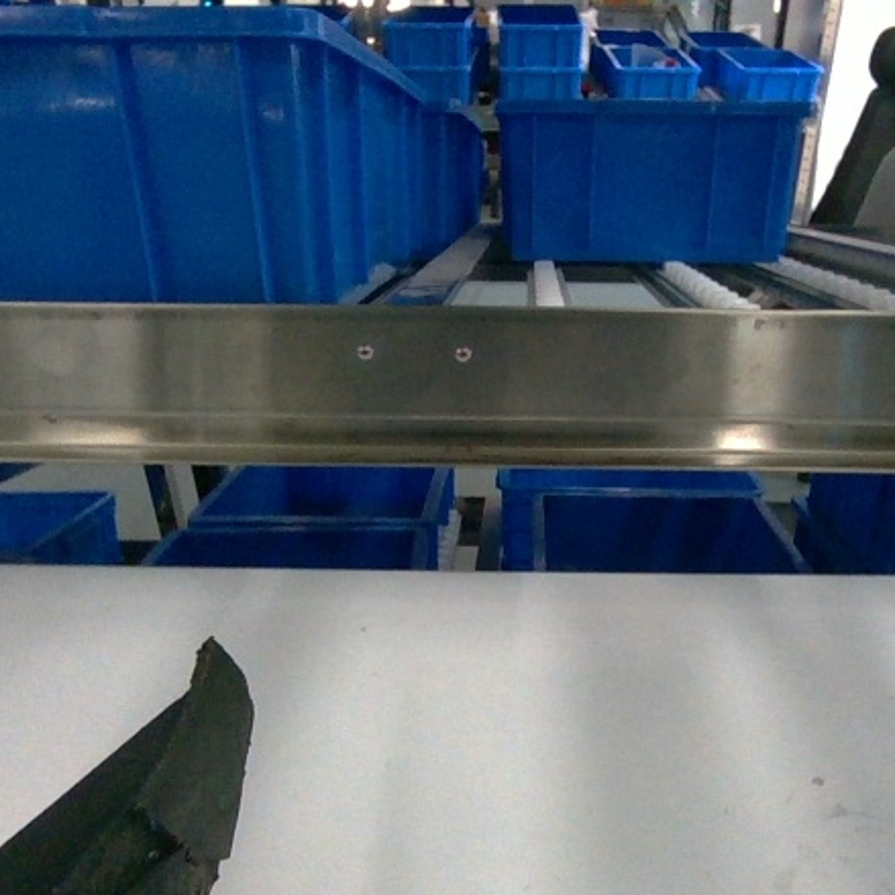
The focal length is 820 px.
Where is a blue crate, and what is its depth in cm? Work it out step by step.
Position in the image: (592, 194)
Opposite edges: (504, 181), (794, 181)
Size in the image = 794 - 504 = 290 px
Actual size ≈ 32.2 cm
Depth = focal length * actual size / size in the image = 820 * 32.2 / 290 = 91.0 cm
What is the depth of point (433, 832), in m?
0.386
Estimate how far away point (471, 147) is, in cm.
101.3
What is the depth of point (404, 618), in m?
0.524
